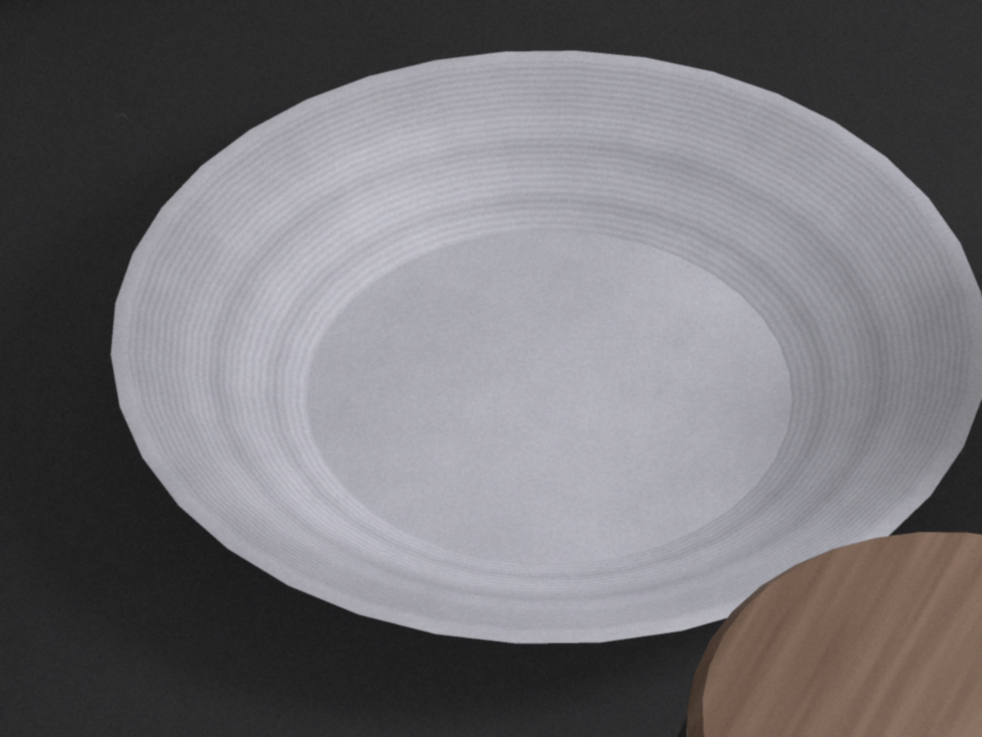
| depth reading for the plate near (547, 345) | 0.767 meters |
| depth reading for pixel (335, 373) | 0.761 meters |
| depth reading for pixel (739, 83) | 0.798 meters |
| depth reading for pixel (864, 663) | 0.542 meters |
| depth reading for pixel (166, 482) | 0.715 meters |
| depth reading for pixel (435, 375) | 0.761 meters |
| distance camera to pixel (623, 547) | 0.726 meters |
